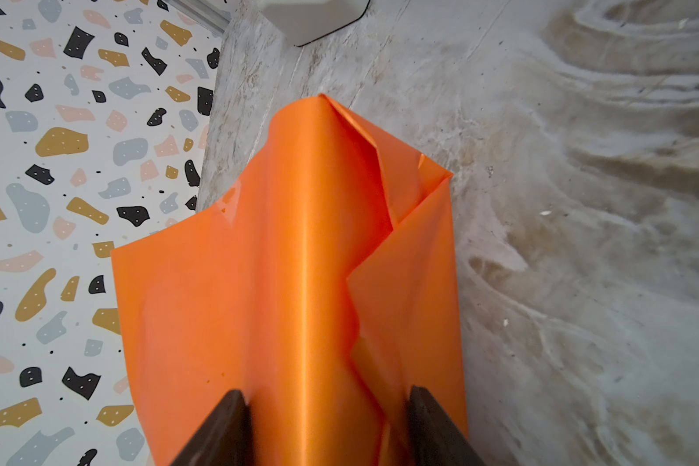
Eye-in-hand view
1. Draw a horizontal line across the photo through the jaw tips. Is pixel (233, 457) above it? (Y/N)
N
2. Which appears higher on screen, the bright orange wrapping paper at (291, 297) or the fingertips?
the bright orange wrapping paper at (291, 297)
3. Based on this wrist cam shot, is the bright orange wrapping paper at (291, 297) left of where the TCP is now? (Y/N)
Y
